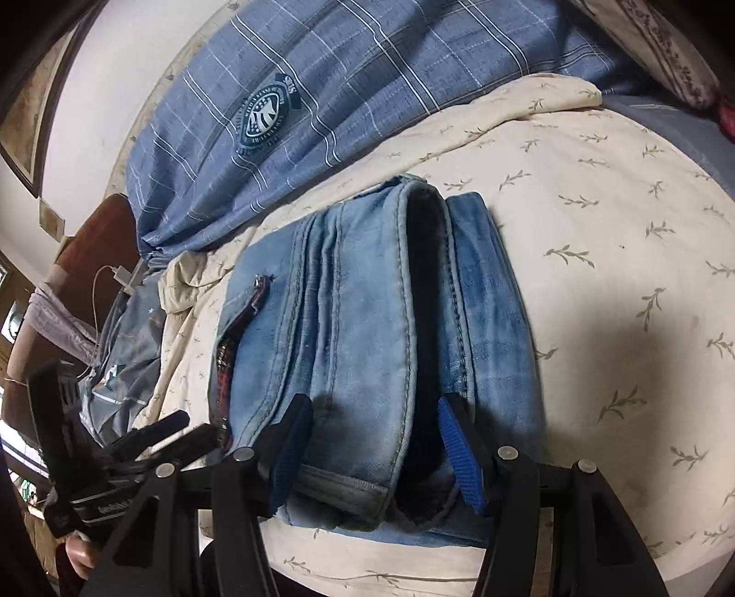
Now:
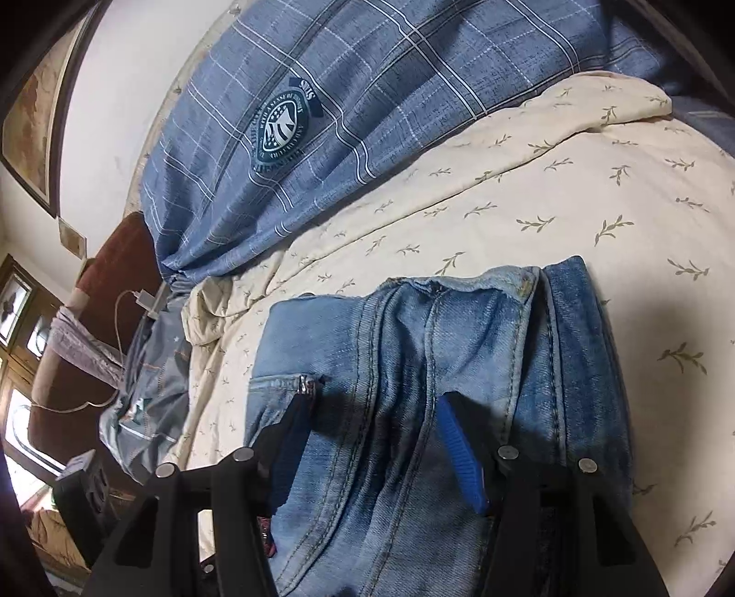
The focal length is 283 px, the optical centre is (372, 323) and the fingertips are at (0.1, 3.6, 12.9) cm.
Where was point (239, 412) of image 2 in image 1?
[208, 361]
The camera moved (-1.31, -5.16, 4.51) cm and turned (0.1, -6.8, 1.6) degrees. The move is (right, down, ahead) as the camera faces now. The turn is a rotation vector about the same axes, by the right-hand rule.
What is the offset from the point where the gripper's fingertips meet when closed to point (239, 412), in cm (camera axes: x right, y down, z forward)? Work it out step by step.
In image 1: (208, 361)
Lens distortion: too large to triangulate
Depth ≈ 30.2 cm
Right of the camera ≈ -16.1 cm
Down from the camera ≈ 10.7 cm
Offset = (right, down, depth) − fingertips = (-16.1, 10.7, 30.2) − (0.1, 3.6, 12.9) = (-16.2, 7.1, 17.3) cm
If I closed now, would that point be between the fingertips? no
